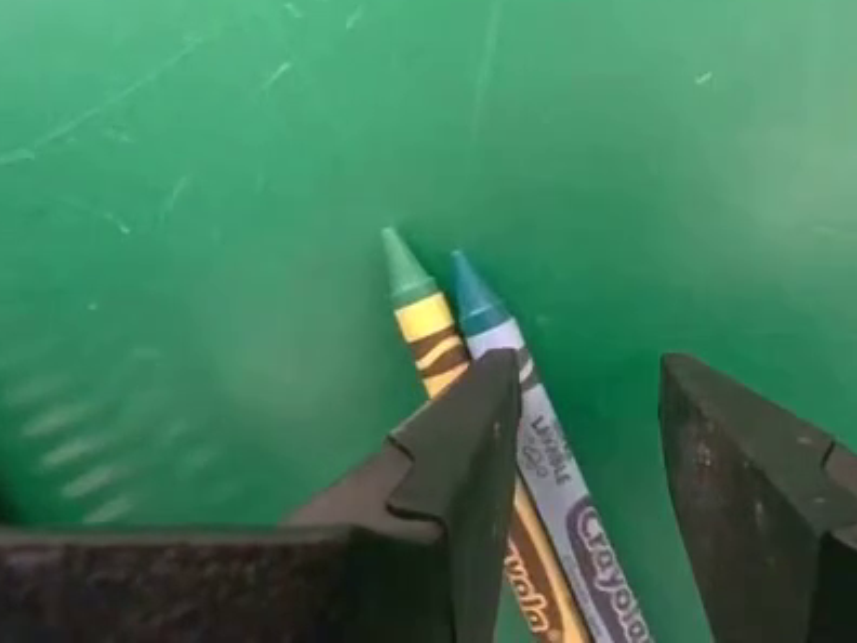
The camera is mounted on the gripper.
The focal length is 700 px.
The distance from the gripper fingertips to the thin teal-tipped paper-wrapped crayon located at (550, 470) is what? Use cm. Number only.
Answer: 1.5
